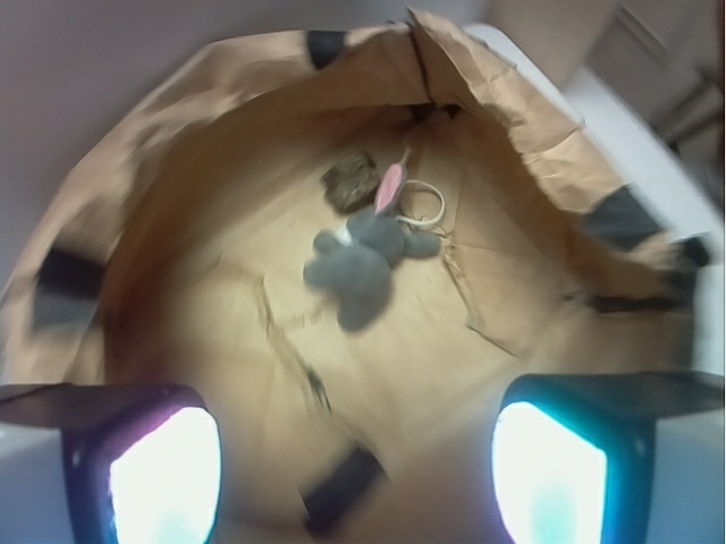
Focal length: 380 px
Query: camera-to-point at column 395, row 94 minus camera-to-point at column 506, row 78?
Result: That's about 1.9 inches.
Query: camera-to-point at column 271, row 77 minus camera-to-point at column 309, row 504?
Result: That's about -1.5 inches.
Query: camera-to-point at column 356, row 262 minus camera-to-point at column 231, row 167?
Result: That's about -1.2 inches.
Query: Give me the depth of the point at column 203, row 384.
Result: Looks like 8.8 inches.
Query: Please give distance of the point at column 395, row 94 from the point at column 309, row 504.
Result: ~8.8 inches
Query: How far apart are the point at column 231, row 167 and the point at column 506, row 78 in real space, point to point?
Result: That's roughly 6.2 inches.
